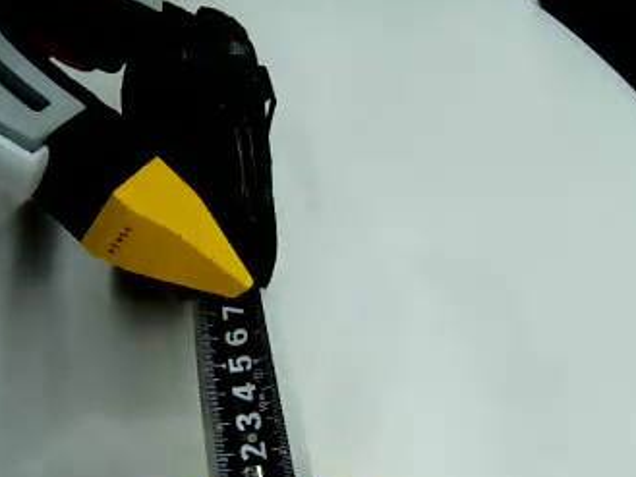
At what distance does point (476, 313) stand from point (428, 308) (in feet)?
0.072

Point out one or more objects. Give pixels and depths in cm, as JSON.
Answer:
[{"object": "blade", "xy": [242, 396], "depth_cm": 11.5}]

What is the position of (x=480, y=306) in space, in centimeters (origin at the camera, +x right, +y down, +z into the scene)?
(6.9, 2.7, 16.2)

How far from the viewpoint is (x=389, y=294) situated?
0.531ft

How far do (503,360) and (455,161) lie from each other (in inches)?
4.18

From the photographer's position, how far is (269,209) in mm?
139

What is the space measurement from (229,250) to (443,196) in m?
0.117

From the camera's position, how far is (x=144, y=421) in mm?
126

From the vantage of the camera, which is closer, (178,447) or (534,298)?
(178,447)

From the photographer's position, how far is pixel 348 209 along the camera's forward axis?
0.184 m

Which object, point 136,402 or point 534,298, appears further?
point 534,298

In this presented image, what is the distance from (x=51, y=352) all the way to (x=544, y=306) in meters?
0.215

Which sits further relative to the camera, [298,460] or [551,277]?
[551,277]

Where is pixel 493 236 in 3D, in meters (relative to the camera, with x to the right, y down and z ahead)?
(0.084, -0.003, 0.183)

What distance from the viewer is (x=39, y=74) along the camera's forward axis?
91mm

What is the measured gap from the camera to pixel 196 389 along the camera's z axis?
0.445 feet

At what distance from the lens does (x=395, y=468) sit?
0.408 feet

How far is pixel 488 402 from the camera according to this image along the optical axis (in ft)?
0.458
